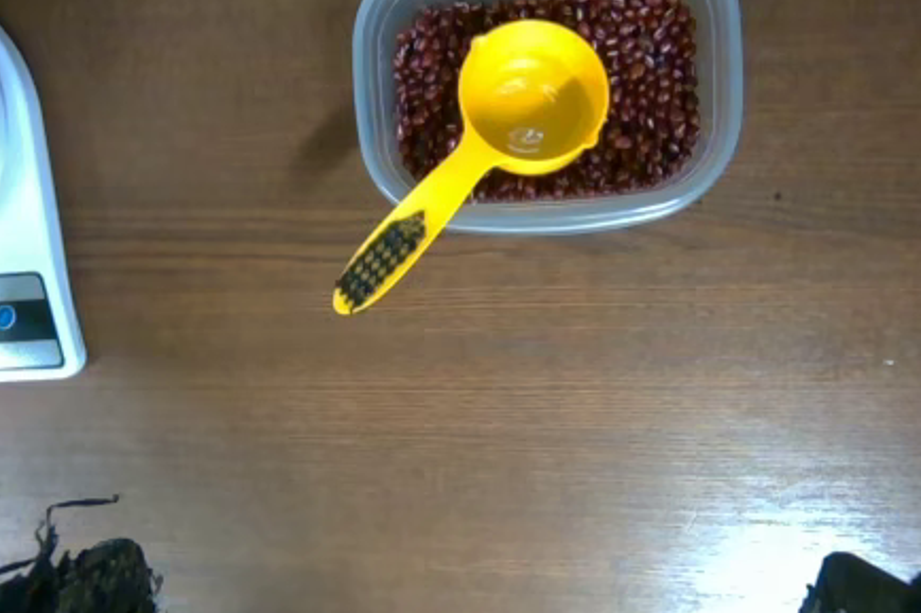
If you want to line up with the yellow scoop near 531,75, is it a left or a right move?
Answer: Right.
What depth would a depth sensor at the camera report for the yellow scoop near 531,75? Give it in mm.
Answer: Around 303 mm.
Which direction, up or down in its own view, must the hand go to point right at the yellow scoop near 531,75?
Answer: Up.
